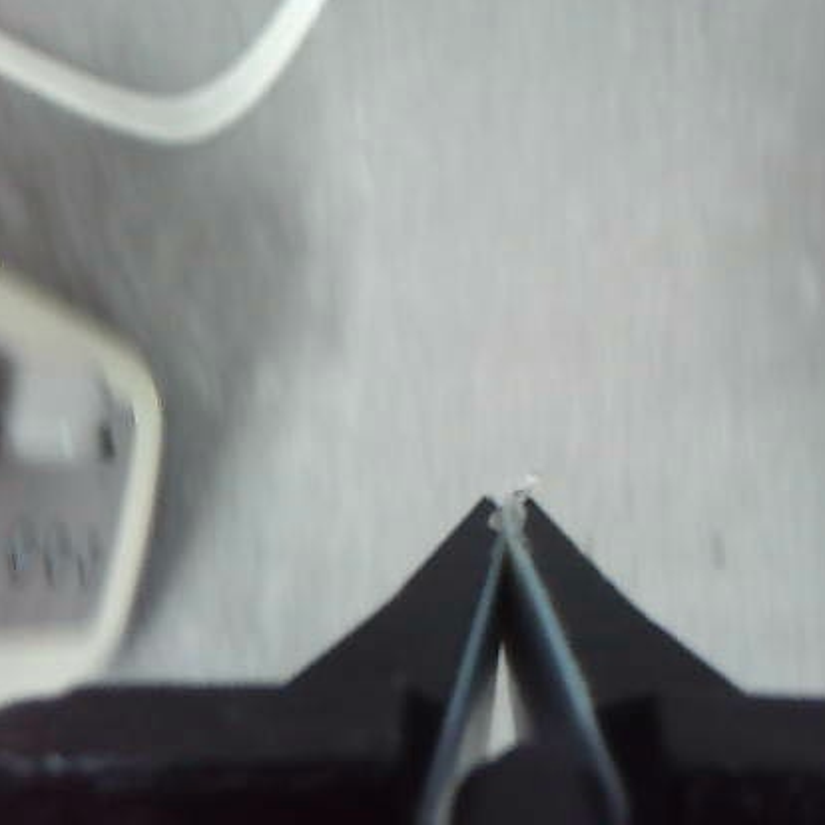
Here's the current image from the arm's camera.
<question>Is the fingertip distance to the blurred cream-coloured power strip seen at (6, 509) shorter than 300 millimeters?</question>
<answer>yes</answer>
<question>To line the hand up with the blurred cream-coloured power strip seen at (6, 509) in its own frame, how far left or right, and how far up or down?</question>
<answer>154 millimeters to the left / 73 millimeters down</answer>
